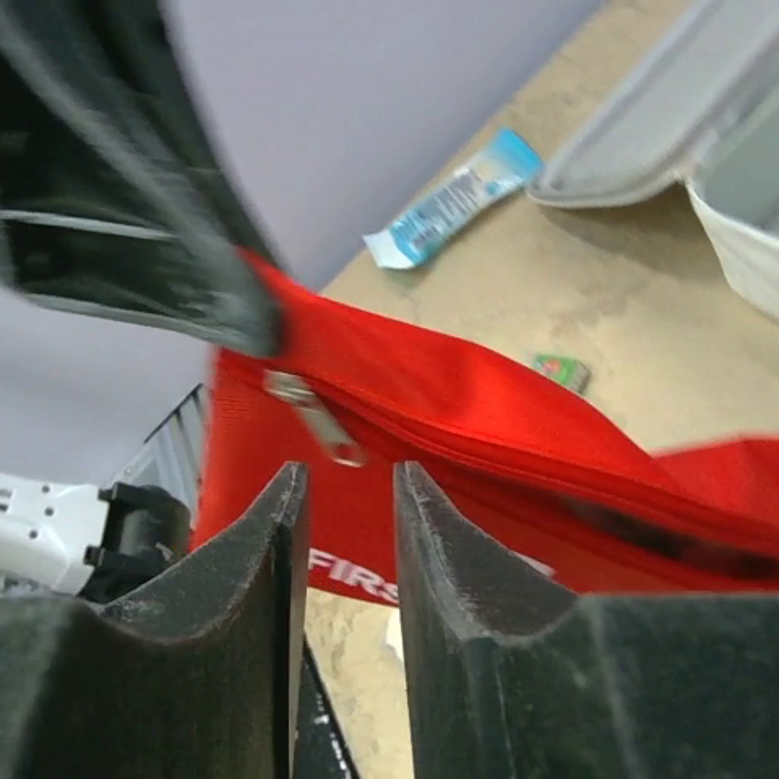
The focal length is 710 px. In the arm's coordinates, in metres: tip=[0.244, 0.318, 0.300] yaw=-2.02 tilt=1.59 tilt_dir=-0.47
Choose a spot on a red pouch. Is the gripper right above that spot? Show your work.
Red pouch: pixel (692, 520)
Spot straight below the gripper: (751, 750)
Offset right in the picture ≈ 0.051 m (as if seen from straight overhead; perspective puts the point's pixel left of the landing spot)
Offset up in the picture ≈ -0.002 m
Picture right, in the arm's axes = (cos(yaw), sin(yaw)) = (cos(-2.02), sin(-2.02)) = (-0.434, -0.901)
Picture up, in the arm's axes = (-sin(yaw), cos(yaw)) = (0.901, -0.434)
Move = offset right · picture right + offset up · picture up = 0.051 · (-0.434, -0.901) + (-0.002) · (0.901, -0.434) = (-0.024, -0.045) m
Target = tip + move = (0.244, 0.318) + (-0.024, -0.045) = (0.220, 0.273) m
Distance to move = √((-0.024)² + (-0.045)²) = 0.051 m
Lined up (within 0.02 m)? 0.051 ≥ 0.02, so no
